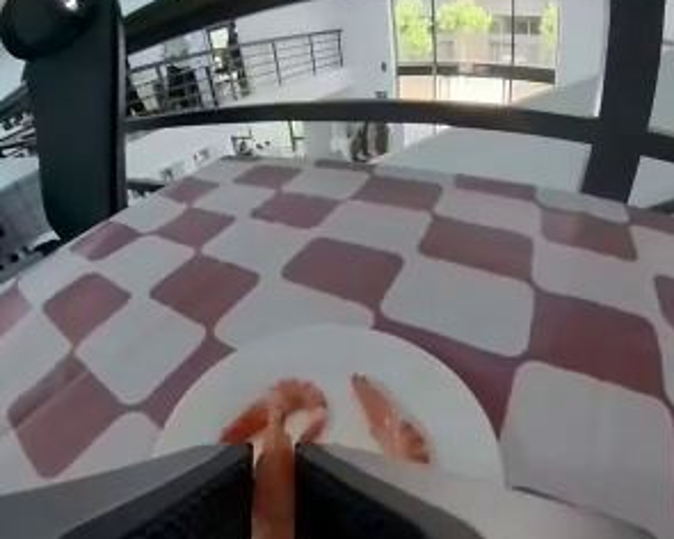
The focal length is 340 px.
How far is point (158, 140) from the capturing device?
4.090 metres

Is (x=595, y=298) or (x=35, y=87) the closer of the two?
(x=595, y=298)

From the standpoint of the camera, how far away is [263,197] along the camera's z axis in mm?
371

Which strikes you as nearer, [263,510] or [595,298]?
[263,510]

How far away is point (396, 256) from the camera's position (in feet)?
0.855

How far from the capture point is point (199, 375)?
0.611 feet

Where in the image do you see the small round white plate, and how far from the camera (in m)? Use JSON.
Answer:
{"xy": [462, 412], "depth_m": 0.150}

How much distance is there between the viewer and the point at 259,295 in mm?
239

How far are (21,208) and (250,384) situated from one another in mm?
981

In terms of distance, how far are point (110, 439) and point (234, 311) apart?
112 mm

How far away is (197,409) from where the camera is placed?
0.156 m

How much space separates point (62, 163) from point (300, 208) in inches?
22.43

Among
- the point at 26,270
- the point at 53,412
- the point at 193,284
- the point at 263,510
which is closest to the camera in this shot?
the point at 263,510

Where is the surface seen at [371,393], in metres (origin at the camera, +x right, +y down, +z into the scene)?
(0.018, 0.060, 0.165)

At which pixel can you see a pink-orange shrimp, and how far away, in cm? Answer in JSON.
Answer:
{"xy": [270, 521], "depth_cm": 9.3}

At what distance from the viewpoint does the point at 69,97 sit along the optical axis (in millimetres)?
463

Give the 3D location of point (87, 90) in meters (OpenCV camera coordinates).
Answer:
(-0.386, -0.292, 0.426)

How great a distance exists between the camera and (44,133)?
564mm

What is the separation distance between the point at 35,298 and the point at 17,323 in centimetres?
3.5
